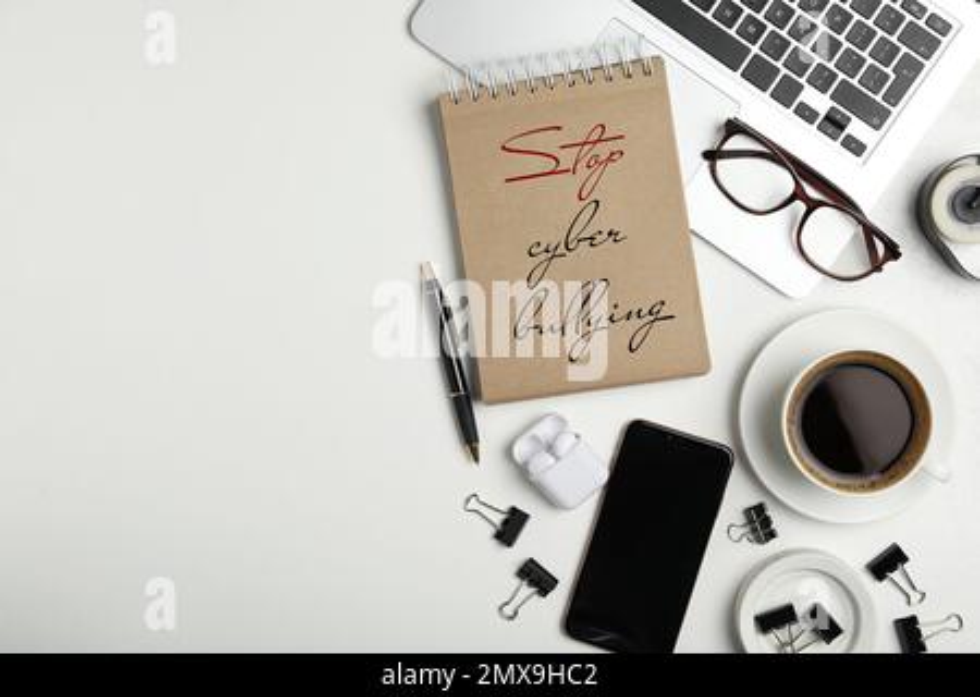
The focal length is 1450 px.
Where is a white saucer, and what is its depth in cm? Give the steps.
Location: (791, 367)
Endpoints: (793, 508), (878, 314)
Size in pixels = √((878 - 793)² + (508 - 314)²) = 212 px
Actual size ≈ 14.2 cm
Depth = focal length · actual size / size in pixels = 1450 · 14.2 / 212 = 97.1 cm
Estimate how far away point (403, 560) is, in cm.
99.8
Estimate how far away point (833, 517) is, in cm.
97.0
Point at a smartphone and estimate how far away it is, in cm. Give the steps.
Location: (650, 541)
Endpoints: (610, 650), (684, 434)
Size in pixels = √((684 - 610)² + (650 - 434)²) = 228 px
Actual size ≈ 15.5 cm
Depth = focal length · actual size / size in pixels = 1450 · 15.5 / 228 = 98.6 cm
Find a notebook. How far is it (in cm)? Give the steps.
Location: (571, 227)
Endpoints: (545, 62), (597, 388)
Size in pixels = √((597 - 545)² + (388 - 62)²) = 330 px
Actual size ≈ 22.3 cm
Depth = focal length · actual size / size in pixels = 1450 · 22.3 / 330 = 98.0 cm
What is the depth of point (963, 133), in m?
0.98
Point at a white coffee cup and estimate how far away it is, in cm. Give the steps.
Location: (861, 423)
Endpoints: (787, 393), (948, 471)
Size in pixels = √((948 - 787)² + (471 - 393)²) = 179 px
Actual size ≈ 11.8 cm
Depth = focal length · actual size / size in pixels = 1450 · 11.8 / 179 = 95.6 cm
